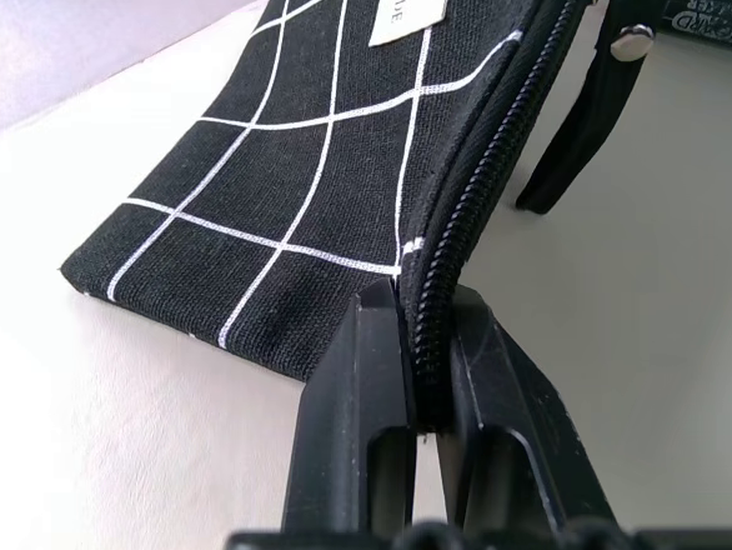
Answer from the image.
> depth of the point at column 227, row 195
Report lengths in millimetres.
146
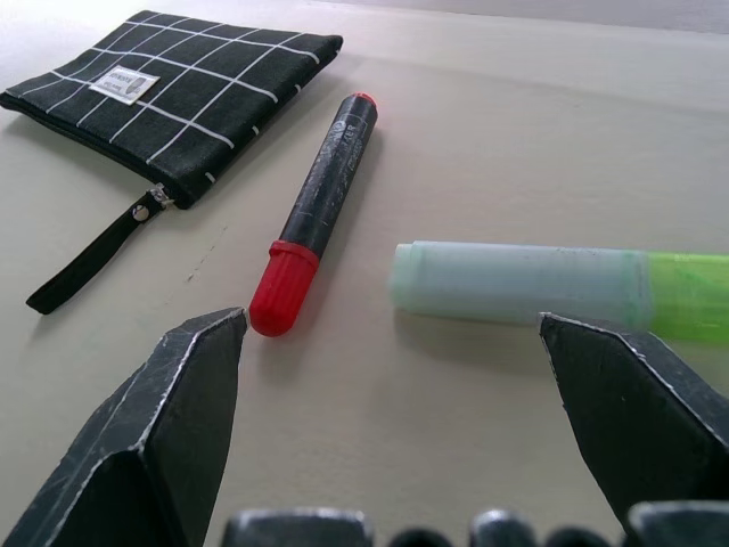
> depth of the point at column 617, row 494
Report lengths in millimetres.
73
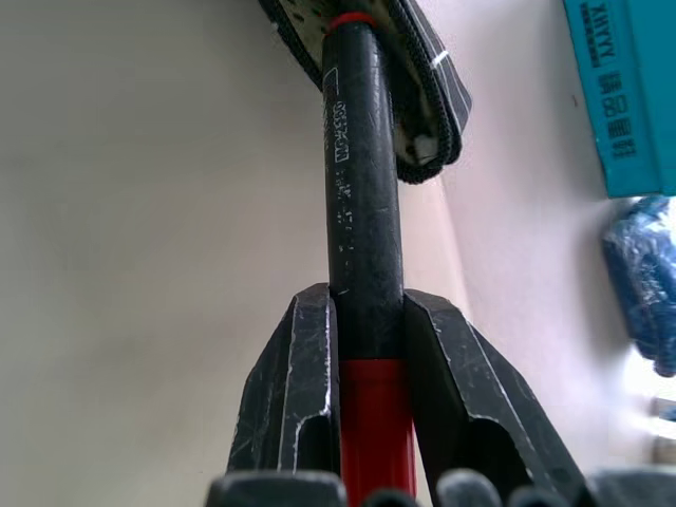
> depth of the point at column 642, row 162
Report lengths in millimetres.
346
